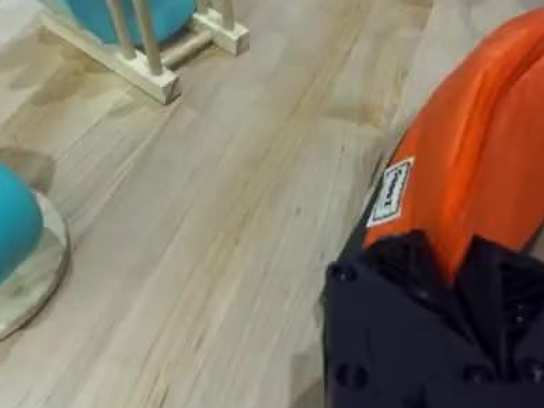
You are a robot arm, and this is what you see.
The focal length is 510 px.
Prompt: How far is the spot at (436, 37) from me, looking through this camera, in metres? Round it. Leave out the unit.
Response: 0.39

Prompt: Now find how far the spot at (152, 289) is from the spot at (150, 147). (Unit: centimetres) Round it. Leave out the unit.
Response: 10

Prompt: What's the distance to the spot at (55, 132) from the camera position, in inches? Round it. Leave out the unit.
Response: 13

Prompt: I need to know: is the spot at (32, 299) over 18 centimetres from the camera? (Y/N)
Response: Y

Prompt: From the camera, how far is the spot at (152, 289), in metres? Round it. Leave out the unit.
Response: 0.27

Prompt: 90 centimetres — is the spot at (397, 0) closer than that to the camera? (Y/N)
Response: Y

